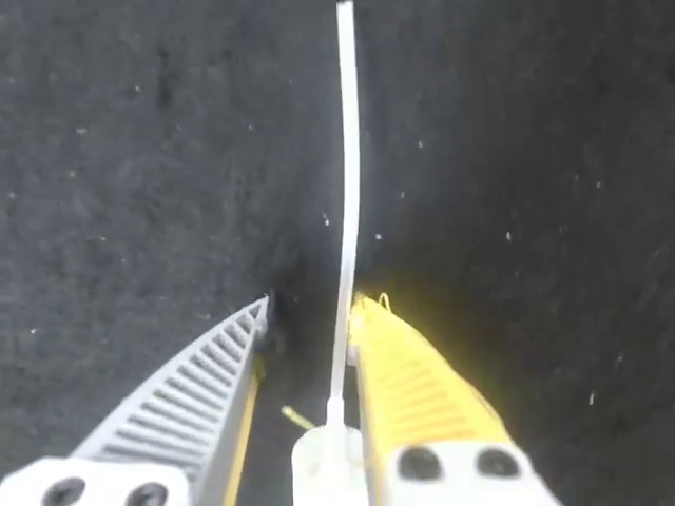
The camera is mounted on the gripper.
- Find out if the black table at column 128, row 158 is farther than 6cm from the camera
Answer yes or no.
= yes
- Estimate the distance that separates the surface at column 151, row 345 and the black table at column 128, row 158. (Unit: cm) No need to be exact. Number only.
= 5
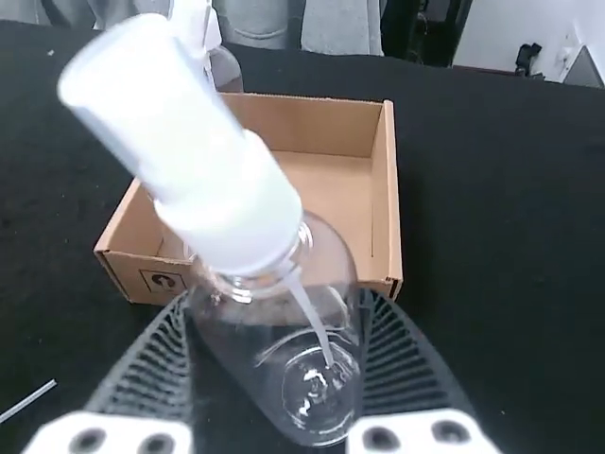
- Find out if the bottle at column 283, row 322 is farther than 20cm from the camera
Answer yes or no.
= no
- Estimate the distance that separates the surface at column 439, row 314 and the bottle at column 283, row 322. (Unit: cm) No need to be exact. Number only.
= 16
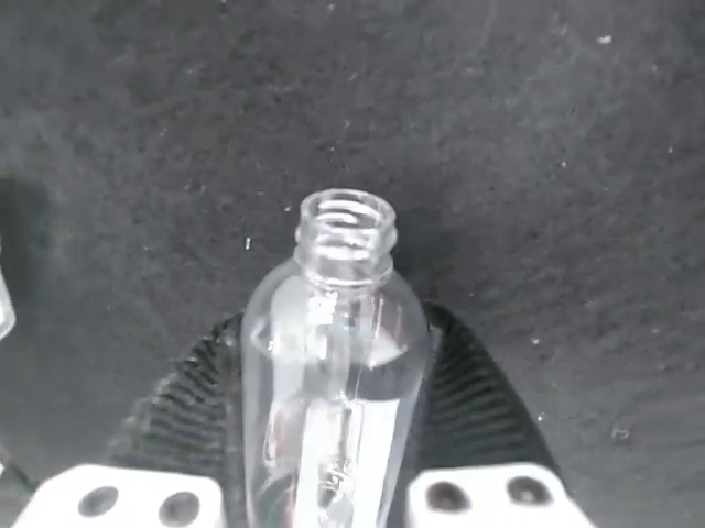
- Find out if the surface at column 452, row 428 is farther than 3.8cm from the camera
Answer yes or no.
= yes
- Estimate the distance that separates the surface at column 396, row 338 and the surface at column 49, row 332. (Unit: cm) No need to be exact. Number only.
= 10
